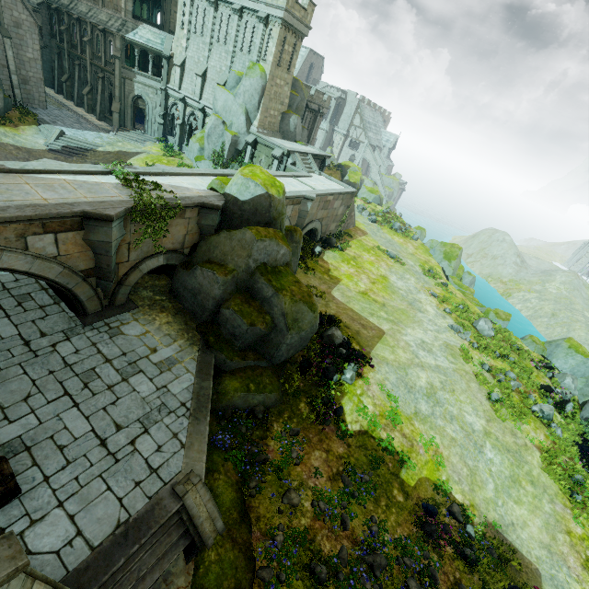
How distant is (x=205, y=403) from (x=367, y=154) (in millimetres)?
67631

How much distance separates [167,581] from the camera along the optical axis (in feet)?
26.2

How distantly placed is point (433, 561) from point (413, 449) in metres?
3.91

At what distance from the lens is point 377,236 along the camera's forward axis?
3584 centimetres

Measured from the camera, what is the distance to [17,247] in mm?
9297

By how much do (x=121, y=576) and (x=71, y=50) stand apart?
50.3 m

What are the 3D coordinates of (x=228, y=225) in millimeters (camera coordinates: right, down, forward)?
(-3437, -3629, 15383)

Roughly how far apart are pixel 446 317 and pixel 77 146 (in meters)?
37.2

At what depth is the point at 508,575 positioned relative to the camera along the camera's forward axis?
1109 cm

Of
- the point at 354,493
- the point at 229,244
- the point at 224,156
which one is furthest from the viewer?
the point at 224,156

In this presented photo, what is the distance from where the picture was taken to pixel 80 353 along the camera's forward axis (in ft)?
37.1

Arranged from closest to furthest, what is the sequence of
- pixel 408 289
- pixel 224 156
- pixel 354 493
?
pixel 354 493, pixel 408 289, pixel 224 156

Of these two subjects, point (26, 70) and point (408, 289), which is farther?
point (26, 70)

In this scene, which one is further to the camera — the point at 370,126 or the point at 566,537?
the point at 370,126

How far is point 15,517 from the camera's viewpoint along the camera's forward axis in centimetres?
732

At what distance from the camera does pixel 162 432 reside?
1005 centimetres

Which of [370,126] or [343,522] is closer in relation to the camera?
[343,522]

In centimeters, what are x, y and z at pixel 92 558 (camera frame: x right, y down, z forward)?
(-493, 644, 719)

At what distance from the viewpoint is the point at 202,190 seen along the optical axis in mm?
15898

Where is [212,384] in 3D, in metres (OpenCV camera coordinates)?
(-3.40, 3.70, 12.15)

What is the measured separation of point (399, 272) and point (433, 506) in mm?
20329

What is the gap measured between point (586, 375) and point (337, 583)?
25.0m

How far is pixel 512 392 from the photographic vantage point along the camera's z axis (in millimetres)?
18688
